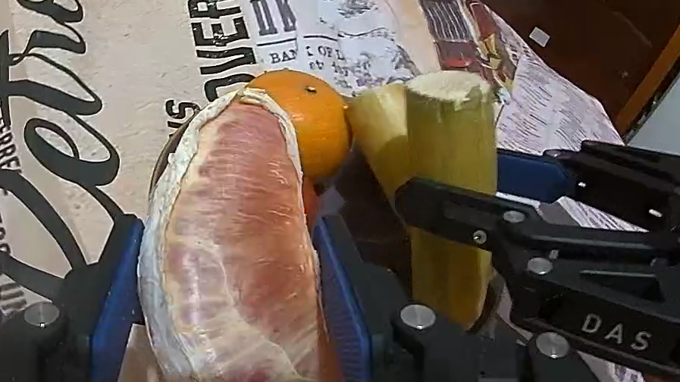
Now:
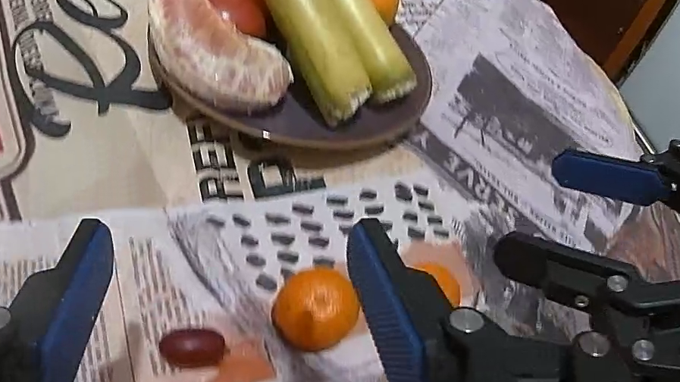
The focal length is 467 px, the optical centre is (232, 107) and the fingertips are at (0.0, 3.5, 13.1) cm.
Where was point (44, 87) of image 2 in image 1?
[12, 285]
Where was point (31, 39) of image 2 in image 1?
out of view
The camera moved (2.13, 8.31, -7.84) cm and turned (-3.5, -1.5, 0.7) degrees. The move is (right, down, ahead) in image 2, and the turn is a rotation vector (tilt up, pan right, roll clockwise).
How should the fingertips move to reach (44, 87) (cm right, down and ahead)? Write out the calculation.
Match in image 1: (12, 285)
Lens distortion: too large to triangulate
Depth ~ 27.3 cm
Right of the camera ~ -11.7 cm
Down from the camera ~ -1.3 cm
From the fingertips = (right, down, depth) - fingertips = (-11.7, -1.3, 27.3) - (0.0, 3.5, 13.1) = (-11.7, -4.8, 14.2) cm
Between the fingers? no
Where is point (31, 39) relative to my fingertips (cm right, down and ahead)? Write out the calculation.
Match in image 1: out of view, so can't triangulate
Depth ~ 29.8 cm
Right of the camera ~ -13.8 cm
Down from the camera ~ -4.7 cm
From the fingertips = (right, down, depth) - fingertips = (-13.8, -4.7, 29.8) - (0.0, 3.5, 13.1) = (-13.8, -8.2, 16.7) cm
Between the fingers? no
